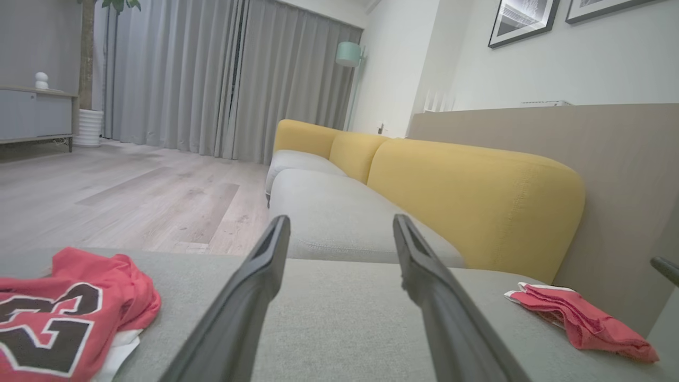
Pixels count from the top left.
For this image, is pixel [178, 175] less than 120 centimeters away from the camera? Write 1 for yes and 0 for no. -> 0
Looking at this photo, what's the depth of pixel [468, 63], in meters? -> 1.815 meters
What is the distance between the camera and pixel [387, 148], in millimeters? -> 1588 millimeters
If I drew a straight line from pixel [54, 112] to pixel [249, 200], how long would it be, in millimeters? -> 1647 millimeters
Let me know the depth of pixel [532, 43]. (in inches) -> 53.3 inches
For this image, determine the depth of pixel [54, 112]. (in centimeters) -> 184.7 centimeters
